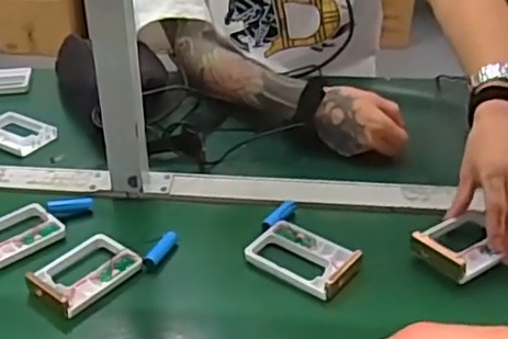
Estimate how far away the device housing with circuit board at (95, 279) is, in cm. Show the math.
Endpoints: (38, 295), (118, 242)
Physical size ≈ 9.4 cm
Apparent size = √((118 - 38)² + (295 - 242)²) = 96 px
Focal length ≈ 670 px
Depth = focal length · physical size / apparent size = 670 · 9.4 / 96 = 65.6 cm
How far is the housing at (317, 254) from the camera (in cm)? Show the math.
Endpoints: (259, 235), (349, 280)
Physical size ≈ 9.8 cm
Apparent size = √((349 - 259)² + (280 - 235)²) = 101 px
Depth = focal length · physical size / apparent size = 670 · 9.8 / 101 = 65.0 cm
